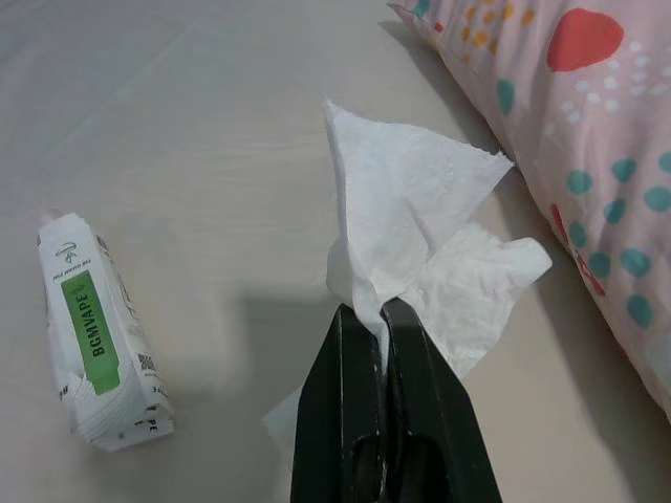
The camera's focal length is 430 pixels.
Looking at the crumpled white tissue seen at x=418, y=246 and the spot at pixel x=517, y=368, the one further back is the spot at pixel x=517, y=368.
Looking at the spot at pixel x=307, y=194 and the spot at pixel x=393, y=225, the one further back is the spot at pixel x=307, y=194.
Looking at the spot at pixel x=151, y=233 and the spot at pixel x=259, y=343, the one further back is the spot at pixel x=151, y=233.
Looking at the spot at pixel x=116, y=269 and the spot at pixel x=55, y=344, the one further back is the spot at pixel x=116, y=269.
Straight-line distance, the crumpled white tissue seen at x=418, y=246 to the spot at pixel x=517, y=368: 7 in.
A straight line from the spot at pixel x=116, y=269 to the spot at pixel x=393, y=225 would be 9 in long.
